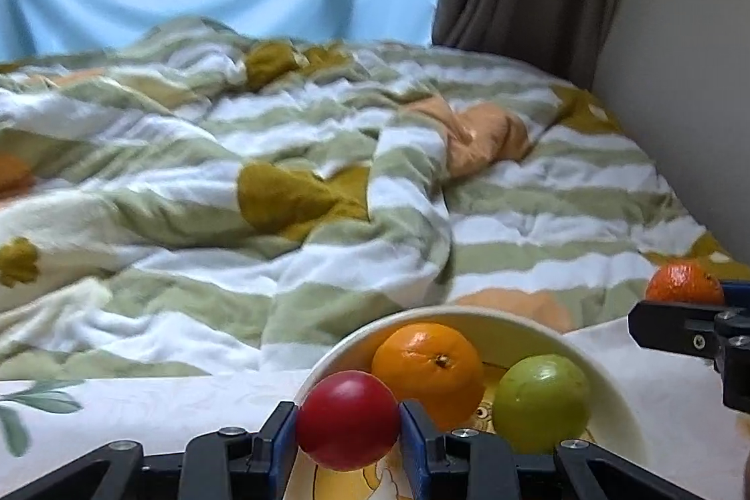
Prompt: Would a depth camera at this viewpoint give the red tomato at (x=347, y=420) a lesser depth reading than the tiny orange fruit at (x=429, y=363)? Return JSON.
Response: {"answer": "yes"}

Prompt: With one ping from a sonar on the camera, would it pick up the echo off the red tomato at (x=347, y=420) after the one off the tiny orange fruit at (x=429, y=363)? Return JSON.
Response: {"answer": "no"}

